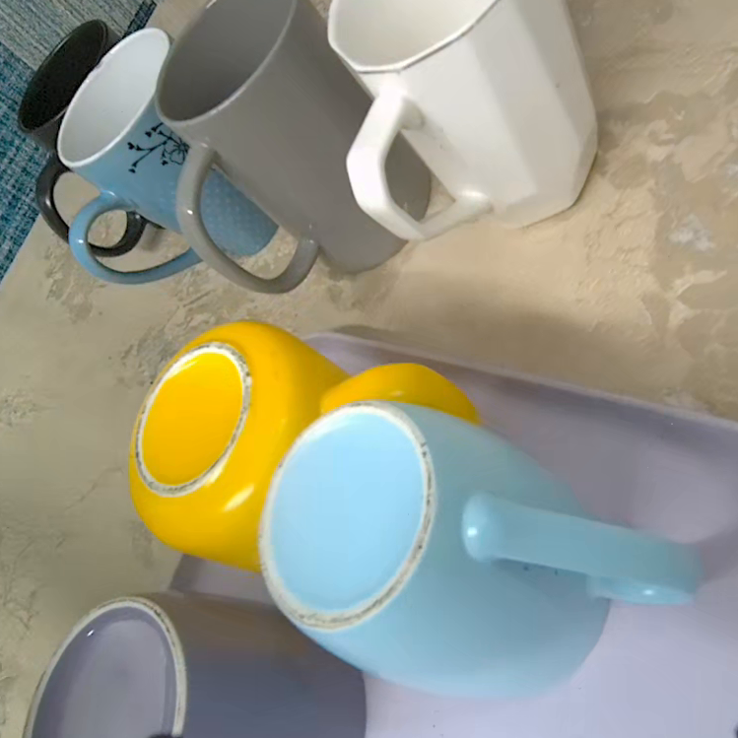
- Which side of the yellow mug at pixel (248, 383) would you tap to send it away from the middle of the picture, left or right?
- right
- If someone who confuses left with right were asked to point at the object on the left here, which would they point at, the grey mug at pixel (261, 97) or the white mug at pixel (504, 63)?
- the white mug
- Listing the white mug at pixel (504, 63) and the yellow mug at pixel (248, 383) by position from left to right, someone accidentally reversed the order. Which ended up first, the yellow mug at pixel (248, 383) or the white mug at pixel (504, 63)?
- the white mug
